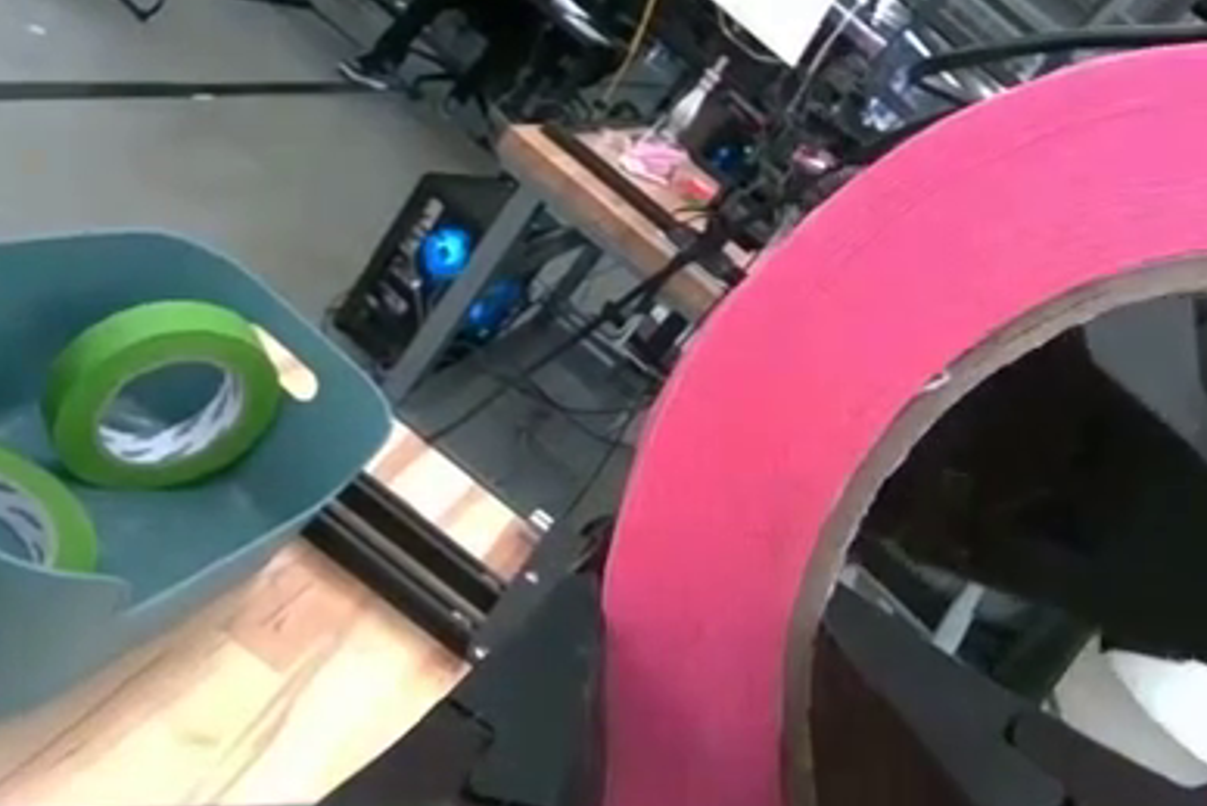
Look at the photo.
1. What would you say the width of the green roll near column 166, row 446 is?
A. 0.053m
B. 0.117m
B
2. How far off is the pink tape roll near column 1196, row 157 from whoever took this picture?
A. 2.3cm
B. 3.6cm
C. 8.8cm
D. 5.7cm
C
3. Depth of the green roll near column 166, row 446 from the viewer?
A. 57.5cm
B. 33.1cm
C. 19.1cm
A
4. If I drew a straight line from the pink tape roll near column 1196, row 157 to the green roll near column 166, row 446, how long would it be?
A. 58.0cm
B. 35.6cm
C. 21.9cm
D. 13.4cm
A
